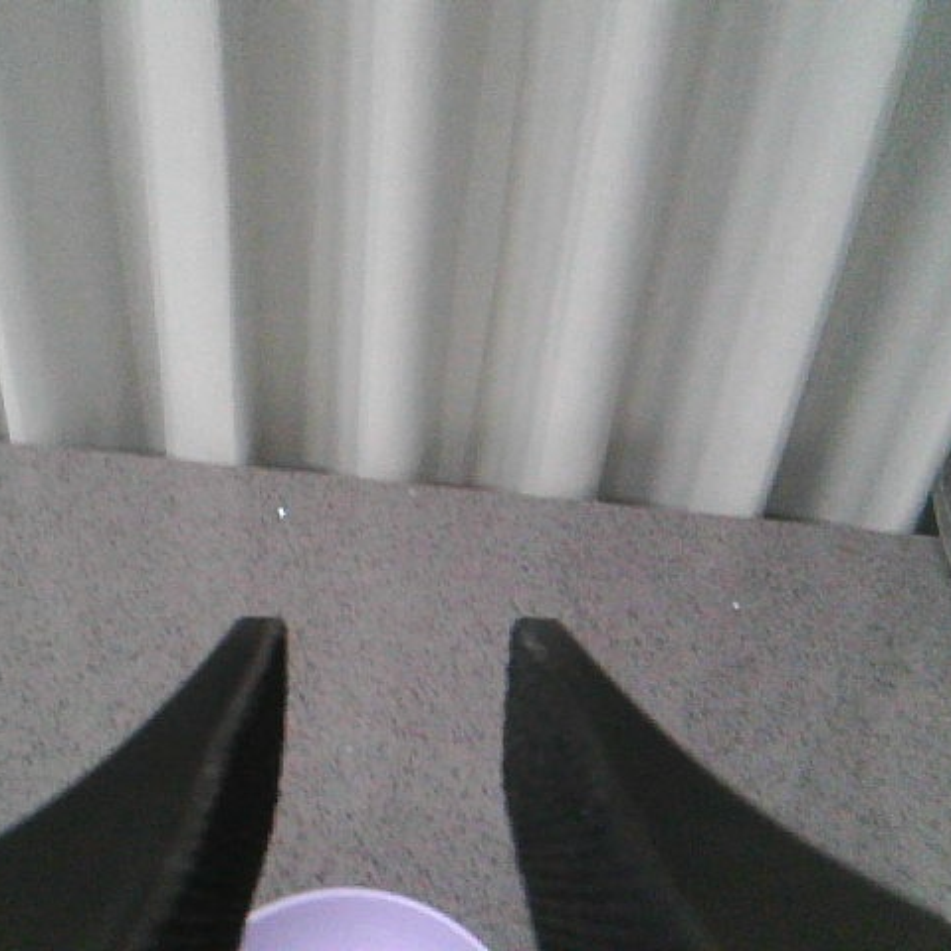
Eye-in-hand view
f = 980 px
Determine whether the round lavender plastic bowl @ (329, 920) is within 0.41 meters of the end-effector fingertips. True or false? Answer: true
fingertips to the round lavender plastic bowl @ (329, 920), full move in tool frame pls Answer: 0.025 meters left; 0.229 meters down; 0.182 meters forward
